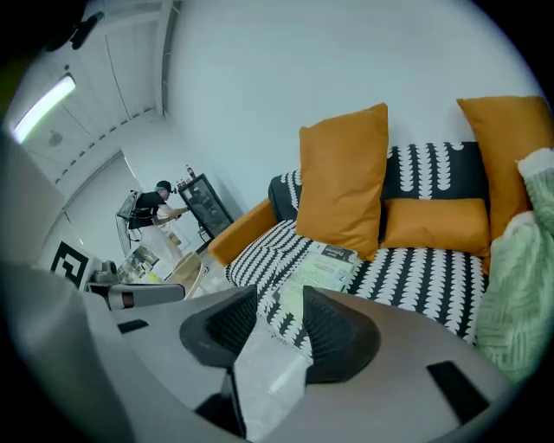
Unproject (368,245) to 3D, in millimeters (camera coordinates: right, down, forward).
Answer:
(291, 77, 378)

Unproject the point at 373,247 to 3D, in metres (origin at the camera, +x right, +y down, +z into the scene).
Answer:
(0.313, 0.084, 0.377)

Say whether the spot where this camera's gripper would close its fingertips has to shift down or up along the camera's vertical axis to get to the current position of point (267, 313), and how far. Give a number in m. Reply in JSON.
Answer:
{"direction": "down", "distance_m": 0.270}

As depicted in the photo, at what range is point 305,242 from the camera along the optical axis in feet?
1.965

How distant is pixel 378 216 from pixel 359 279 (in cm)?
21.0

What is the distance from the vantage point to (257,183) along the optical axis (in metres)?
1.161

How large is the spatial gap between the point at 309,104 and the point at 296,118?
10.0 cm

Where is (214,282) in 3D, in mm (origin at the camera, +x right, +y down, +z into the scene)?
(-761, 711, 1356)

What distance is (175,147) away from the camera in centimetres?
182.6

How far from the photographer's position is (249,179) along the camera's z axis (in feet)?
3.939

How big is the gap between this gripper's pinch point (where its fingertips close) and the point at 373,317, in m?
0.080

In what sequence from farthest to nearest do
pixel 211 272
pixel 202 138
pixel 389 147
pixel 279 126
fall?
pixel 211 272, pixel 202 138, pixel 279 126, pixel 389 147

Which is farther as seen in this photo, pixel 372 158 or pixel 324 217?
pixel 324 217

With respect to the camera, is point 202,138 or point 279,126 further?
point 202,138

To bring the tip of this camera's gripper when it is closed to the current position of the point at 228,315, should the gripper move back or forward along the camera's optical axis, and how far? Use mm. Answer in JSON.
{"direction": "back", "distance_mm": 39}

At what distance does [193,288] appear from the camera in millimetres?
602

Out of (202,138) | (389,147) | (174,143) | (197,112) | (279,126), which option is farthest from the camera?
(174,143)

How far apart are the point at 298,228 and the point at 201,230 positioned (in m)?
2.217

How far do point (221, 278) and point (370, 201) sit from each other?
1575 millimetres

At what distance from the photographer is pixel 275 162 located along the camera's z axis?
84.9 cm

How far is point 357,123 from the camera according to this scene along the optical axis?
1.047ft

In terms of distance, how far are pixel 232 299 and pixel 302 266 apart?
1.200 ft

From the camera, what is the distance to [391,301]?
0.791 ft

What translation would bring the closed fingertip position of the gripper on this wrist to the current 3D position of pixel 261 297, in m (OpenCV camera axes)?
(-0.062, 0.244, 0.364)

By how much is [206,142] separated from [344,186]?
1.674 metres

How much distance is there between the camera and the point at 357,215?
0.372 m

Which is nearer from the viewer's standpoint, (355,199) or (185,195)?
(355,199)
